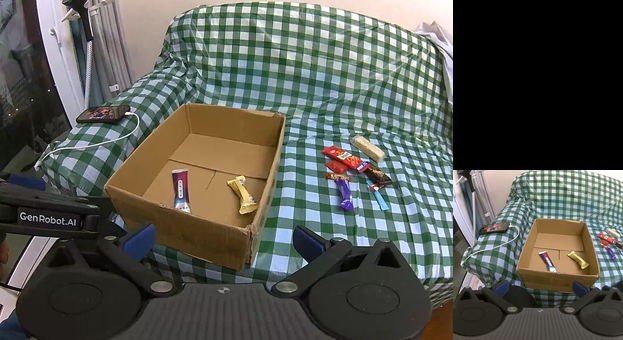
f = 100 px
Q1. Of the yellow bar @ (578, 259) and the brown box @ (557, 281), which one is farther from the camera?
Options: the brown box | the yellow bar
A1. the yellow bar

Q2. depth of the spot at (529, 277)
Options: 332 mm | 637 mm
A2. 332 mm

Q3. I need to know: is the green-and-white checked cloth @ (570, 198) nearer the camera than the purple-and-white packet @ (547, 261) is?
Options: No | Yes
A3. No

Q4. Along the viewing direction, how far away is the spot at (613, 198)?
Options: 552 mm | 292 mm
A4. 552 mm

Q5. From this vantage point, how far off is the spot at (556, 213)?
Options: 1133 mm | 740 mm | 1734 mm
A5. 740 mm

